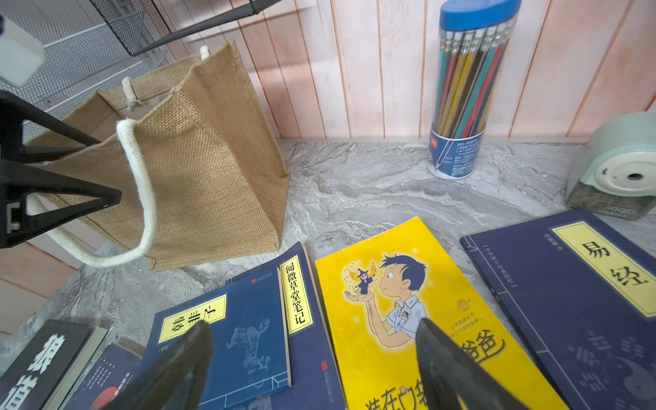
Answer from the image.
> Should the end effector go left or right so it's aligned with the canvas bag at pixel column 215, row 164?
Left
> Should the end effector go left or right so it's aligned with the yellow label at pixel column 210, row 311?
Left
> Should the end effector go left or right so it's aligned with the navy book at pixel column 570, row 278?
Right
> Should the end effector go left or right so it's aligned with the cover at pixel column 418, row 286?
Right
> Is the gripper going to be short of the cover at pixel column 418, row 286 even after moving 9 centimetres in the direction it points?
Yes
> Compute the distance along the gripper's forward axis from the finger tips to the yellow label at pixel column 210, row 311. Roughly is fine.
15 centimetres
> How far forward until the jaws are level with the navy book at pixel column 570, row 278? Roughly is fine.
11 centimetres
> From the tips of the fingers, how far forward along the approach axis is the canvas bag at pixel column 215, row 164? Roughly is fine.
20 centimetres
